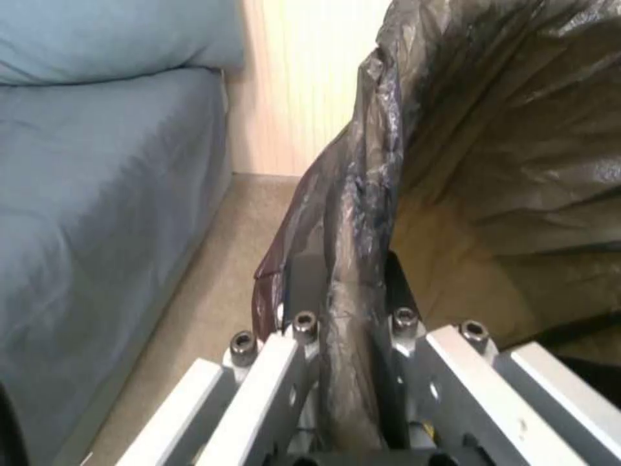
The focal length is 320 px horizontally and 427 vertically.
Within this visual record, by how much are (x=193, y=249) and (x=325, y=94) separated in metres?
0.440

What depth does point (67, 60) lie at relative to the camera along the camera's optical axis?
0.641 meters

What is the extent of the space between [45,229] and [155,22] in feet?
1.318

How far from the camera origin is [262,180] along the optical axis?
0.980 m

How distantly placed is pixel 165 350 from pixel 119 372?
131mm

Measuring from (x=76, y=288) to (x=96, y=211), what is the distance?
82 millimetres

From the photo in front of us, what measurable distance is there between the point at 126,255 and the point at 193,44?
38.2cm

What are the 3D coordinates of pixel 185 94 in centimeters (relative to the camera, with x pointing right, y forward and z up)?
(-25.3, 64.2, 22.0)

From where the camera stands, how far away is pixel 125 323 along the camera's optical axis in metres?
0.473

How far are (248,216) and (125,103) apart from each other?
0.360m

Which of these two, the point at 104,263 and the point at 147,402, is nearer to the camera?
the point at 104,263

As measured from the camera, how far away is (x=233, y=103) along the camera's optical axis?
872 millimetres

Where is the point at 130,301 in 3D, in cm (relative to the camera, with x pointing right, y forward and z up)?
(-27.2, 48.1, -7.0)

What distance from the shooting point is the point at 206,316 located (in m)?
0.669

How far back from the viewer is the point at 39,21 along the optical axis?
61.5 cm

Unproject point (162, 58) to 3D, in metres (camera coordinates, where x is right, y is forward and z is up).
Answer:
(-0.311, 0.663, 0.284)

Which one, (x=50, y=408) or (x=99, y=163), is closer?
(x=50, y=408)

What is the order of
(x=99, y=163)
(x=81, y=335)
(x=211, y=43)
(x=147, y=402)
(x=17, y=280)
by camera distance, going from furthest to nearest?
(x=211, y=43)
(x=147, y=402)
(x=99, y=163)
(x=81, y=335)
(x=17, y=280)

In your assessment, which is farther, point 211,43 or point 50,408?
point 211,43

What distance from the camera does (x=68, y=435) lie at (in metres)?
0.386

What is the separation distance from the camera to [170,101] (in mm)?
609

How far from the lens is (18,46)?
63.6 cm

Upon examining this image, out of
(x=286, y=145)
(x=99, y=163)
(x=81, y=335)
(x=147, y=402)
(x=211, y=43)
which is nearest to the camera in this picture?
(x=81, y=335)
